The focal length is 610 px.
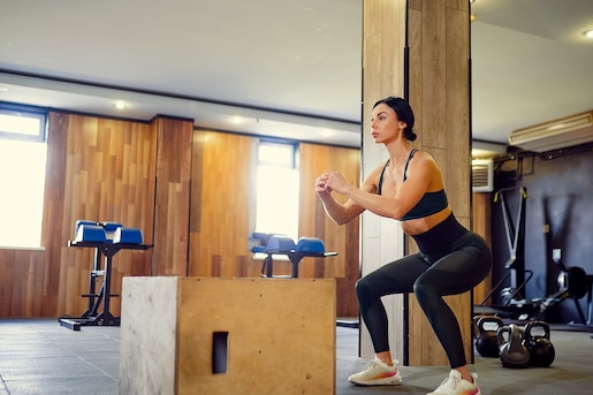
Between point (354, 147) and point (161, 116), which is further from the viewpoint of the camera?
point (354, 147)

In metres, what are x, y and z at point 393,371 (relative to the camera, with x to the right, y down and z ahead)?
(0.45, 0.82, 2.84)

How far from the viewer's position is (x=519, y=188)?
10885mm

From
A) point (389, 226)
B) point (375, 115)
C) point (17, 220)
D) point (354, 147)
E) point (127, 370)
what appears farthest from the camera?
point (354, 147)

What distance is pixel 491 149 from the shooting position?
35.5 ft

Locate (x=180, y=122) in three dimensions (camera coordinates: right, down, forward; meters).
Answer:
(-1.72, -1.11, 9.08)

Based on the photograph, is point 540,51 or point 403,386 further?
point 540,51

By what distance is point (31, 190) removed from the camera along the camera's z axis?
8.50m

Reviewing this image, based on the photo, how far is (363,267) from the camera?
13.3 feet

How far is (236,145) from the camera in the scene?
9.74 metres

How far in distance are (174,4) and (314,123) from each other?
395cm

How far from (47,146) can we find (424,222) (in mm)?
7209

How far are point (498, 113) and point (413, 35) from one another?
18.3 feet

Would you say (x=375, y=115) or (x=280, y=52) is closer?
(x=375, y=115)

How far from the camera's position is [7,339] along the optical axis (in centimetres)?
491

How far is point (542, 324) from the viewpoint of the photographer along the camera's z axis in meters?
3.96

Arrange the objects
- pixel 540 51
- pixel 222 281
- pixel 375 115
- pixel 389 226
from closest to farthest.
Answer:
pixel 222 281 → pixel 375 115 → pixel 389 226 → pixel 540 51

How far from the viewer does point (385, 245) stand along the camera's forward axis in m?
3.90

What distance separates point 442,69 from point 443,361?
187 cm

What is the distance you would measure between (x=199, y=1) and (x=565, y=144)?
22.2 feet

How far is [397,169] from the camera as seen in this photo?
2.71 metres

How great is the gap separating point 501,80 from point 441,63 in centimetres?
393

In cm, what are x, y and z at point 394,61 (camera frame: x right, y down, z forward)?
(63, -88, 396)
